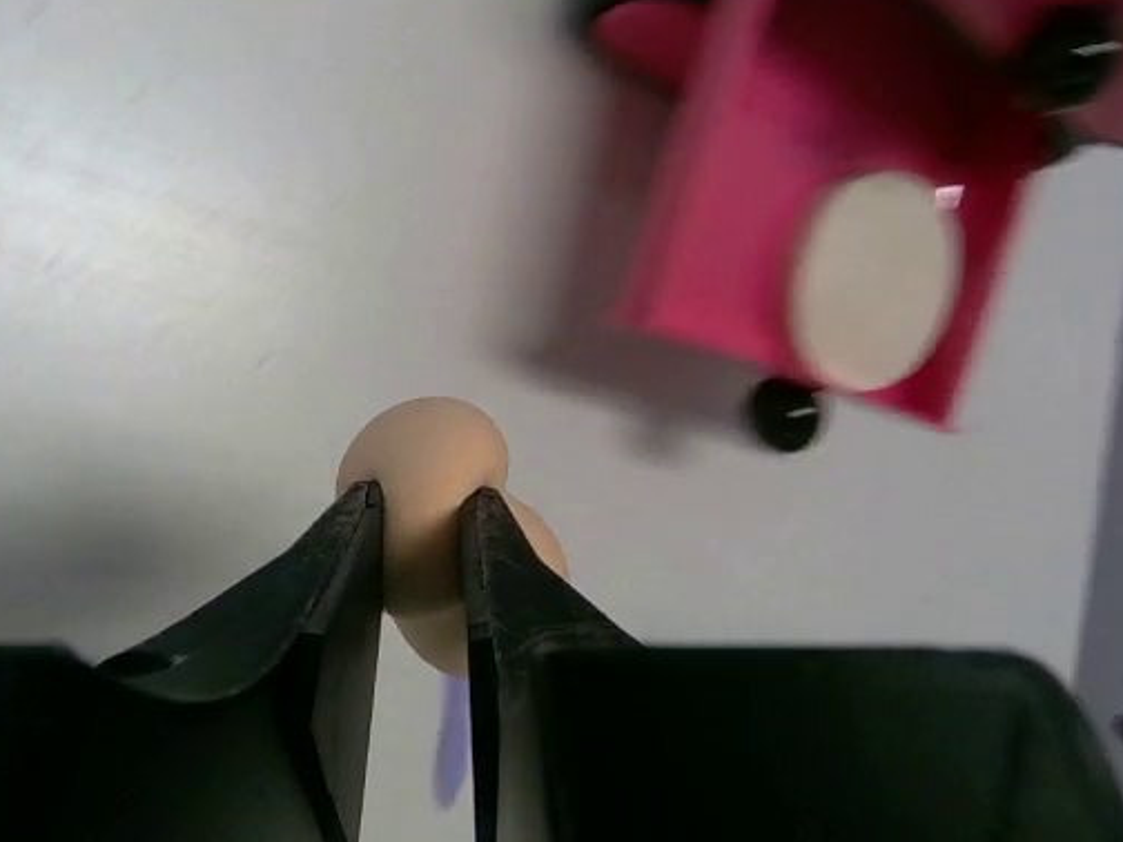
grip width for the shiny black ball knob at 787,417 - 2.8 cm
